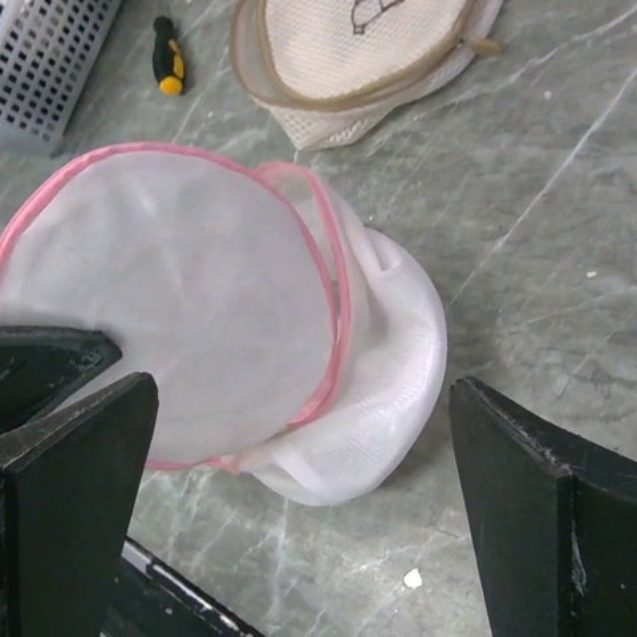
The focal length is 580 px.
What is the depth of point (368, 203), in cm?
36.7
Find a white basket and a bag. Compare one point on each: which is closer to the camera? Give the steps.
White basket: pixel (47, 40), depth ~ 50.3 cm
Bag: pixel (207, 258), depth ~ 25.1 cm
Comparison: 25.1 < 50.3
Answer: bag
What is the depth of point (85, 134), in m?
0.549
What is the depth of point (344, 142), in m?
0.377
